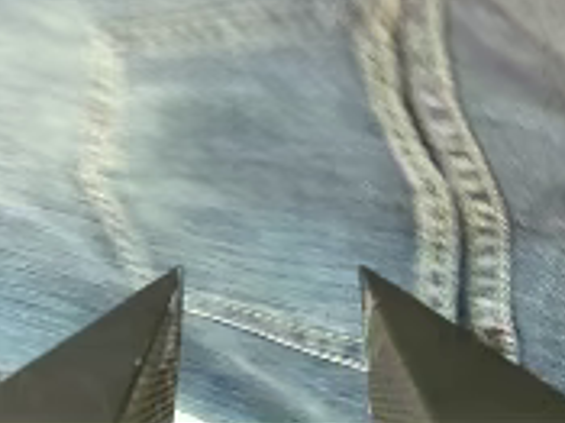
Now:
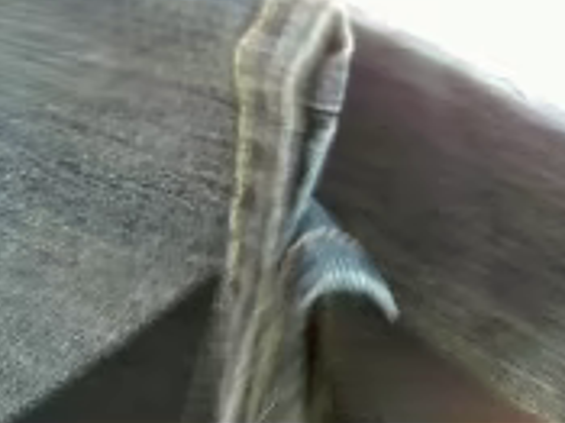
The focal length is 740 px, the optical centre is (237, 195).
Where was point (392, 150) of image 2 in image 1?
out of view
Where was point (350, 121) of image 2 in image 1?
out of view
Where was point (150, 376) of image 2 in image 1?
on the gripper
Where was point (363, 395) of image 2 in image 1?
on the gripper
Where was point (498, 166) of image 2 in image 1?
out of view
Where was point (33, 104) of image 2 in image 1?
out of view
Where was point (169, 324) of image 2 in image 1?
on the gripper
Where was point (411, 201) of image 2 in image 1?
out of view
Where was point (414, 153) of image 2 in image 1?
out of view
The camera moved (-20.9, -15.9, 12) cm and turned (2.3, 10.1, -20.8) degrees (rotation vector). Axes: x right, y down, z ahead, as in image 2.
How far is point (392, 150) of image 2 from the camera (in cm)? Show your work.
Match in image 1: out of view, so can't triangulate
Depth by eye ≈ 17.5 cm
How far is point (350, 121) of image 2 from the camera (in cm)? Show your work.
Match in image 1: out of view, so can't triangulate
Depth by eye ≈ 17.7 cm
